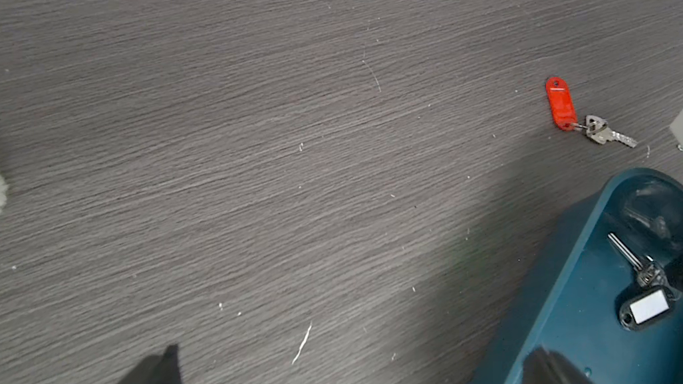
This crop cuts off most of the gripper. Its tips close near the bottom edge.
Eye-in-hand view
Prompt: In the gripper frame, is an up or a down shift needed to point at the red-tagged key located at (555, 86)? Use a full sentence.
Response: In the tool frame, the vertical direction toward the red-tagged key located at (555, 86) is down.

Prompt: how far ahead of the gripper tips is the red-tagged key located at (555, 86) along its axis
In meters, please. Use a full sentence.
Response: The forward distance from the fingertips along the gripper's pointing direction to the red-tagged key located at (555, 86) is 0.325 meters.

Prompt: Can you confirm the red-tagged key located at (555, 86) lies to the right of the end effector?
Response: yes

